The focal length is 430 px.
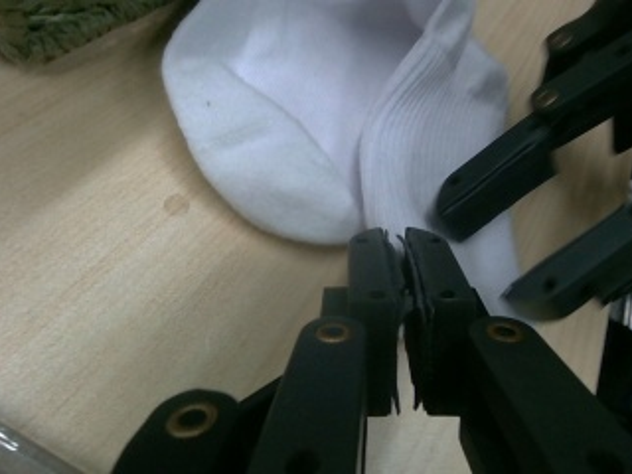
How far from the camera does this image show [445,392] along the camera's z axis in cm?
7.2

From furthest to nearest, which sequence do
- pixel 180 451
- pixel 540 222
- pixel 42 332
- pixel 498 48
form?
1. pixel 498 48
2. pixel 540 222
3. pixel 42 332
4. pixel 180 451

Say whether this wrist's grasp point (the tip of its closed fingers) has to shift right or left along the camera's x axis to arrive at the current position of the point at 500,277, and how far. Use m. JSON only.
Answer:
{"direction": "right", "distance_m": 0.043}

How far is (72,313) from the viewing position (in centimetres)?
9.8

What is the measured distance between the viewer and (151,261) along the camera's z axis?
108 millimetres

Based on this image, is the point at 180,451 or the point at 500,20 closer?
the point at 180,451

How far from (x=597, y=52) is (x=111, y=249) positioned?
14.5 centimetres

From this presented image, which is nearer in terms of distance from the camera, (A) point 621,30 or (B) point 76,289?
(B) point 76,289

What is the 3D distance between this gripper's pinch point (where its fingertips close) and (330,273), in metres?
0.018

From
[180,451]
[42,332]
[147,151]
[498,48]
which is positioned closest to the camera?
[180,451]

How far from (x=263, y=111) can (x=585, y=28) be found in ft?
0.350

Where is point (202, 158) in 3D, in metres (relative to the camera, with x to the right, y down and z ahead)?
(-0.029, -0.020, 0.113)

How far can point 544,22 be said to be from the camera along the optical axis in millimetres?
243

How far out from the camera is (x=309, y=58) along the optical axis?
0.466 ft

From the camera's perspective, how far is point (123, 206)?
0.111 meters

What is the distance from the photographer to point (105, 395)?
0.310 feet

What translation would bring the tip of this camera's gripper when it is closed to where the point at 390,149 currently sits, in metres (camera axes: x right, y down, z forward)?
(0.002, -0.033, 0.012)

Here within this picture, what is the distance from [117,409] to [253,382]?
0.029 m

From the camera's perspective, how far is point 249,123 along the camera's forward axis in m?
0.114

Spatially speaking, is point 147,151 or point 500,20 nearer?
point 147,151

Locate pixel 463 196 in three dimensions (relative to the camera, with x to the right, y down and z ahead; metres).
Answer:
(0.040, -0.011, 0.114)

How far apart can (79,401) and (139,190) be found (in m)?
0.051

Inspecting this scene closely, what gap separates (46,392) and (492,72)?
0.578 ft

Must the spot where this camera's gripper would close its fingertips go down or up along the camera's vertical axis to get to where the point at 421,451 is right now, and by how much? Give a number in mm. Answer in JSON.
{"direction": "down", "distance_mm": 52}

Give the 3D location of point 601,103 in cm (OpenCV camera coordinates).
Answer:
(8.8, -4.1, 12.4)

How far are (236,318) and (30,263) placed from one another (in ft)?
0.151

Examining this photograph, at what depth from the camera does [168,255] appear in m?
0.110
